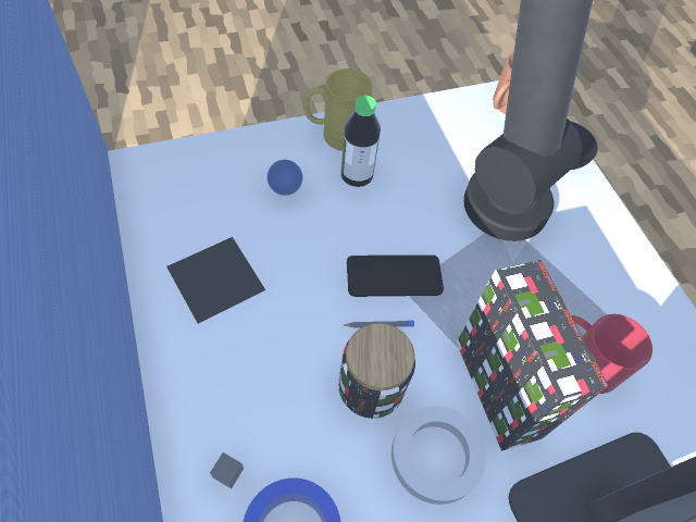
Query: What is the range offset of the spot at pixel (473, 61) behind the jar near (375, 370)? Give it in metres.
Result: 1.541 metres.
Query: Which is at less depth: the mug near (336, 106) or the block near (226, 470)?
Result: The block.
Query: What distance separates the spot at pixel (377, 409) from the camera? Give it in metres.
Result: 0.742 metres.
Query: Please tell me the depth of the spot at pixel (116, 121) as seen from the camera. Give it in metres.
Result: 1.955 metres.
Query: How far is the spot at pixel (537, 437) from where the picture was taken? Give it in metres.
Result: 0.758 metres.
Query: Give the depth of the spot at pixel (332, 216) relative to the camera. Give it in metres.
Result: 0.946 metres.
